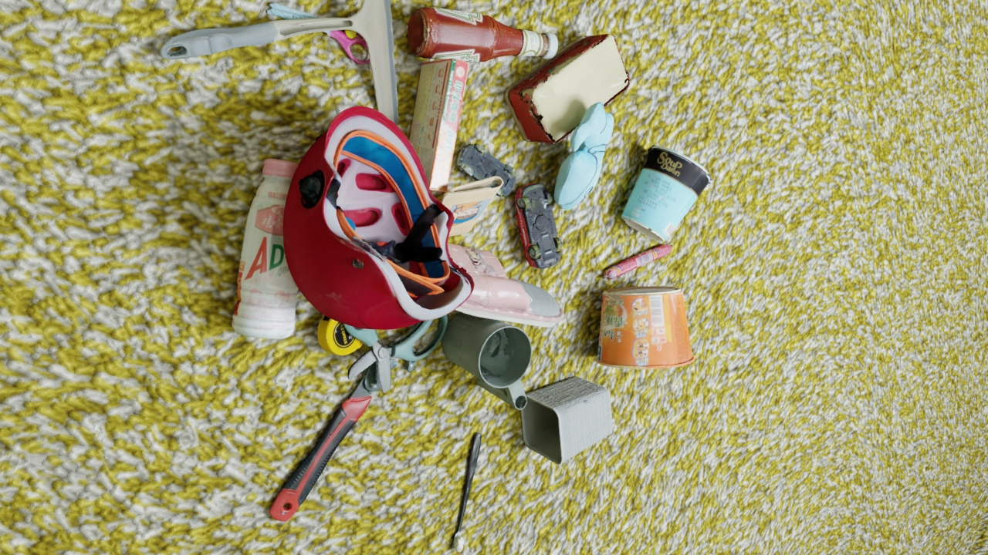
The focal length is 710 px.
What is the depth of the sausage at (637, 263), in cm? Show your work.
Edge pixels: (603, 276), (672, 245)
Physical span across the line of sight ≈ 12.1 cm
Span in pixels = √((672 - 603)² + (276 - 245)²) = 76 px
Depth = focal length × physical span / span in pixels = 710 × 12.1 / 76 = 113.0 cm
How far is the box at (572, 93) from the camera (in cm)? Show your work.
Edge pixels: (518, 127), (620, 53)
Physical span across the line of sight ≈ 17.2 cm
Span in pixels = √((620 - 518)² + (127 - 53)²) = 126 px
Depth = focal length × physical span / span in pixels = 710 × 17.2 / 126 = 96.9 cm
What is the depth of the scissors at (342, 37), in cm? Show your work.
Edge pixels: (268, 3), (369, 60)
Physical span across the line of sight ≈ 13.3 cm
Span in pixels = √((369 - 268)² + (60 - 3)²) = 116 px
Depth = focal length × physical span / span in pixels = 710 × 13.3 / 116 = 81.4 cm
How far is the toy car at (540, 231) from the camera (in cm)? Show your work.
Edge pixels: (530, 184), (545, 268)
Physical span across the line of sight ≈ 12.1 cm
Span in pixels = √((545 - 530)² + (268 - 184)²) = 85 px
Depth = focal length × physical span / span in pixels = 710 × 12.1 / 85 = 101.1 cm
